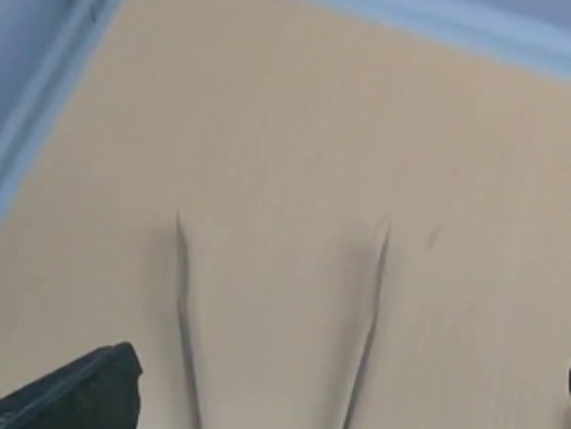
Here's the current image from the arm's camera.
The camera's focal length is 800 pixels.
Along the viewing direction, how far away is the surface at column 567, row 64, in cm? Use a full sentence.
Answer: From the lens, the surface at column 567, row 64 is about 57.0 cm away.
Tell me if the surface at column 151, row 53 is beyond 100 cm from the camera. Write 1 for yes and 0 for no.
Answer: 0
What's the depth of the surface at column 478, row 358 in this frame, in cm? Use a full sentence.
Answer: In camera coordinates, the surface at column 478, row 358 has a depth of 45.7 cm.
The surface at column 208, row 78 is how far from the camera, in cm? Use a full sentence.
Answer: Looking through the camera, the surface at column 208, row 78 is about 55.0 cm away.
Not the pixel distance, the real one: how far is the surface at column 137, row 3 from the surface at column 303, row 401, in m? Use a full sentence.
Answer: The 3D distance between the surface at column 137, row 3 and the surface at column 303, row 401 comes to 0.307 m.
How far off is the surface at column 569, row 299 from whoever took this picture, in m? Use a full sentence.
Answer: From the viewpoint of this photo, the surface at column 569, row 299 is 0.477 m away.
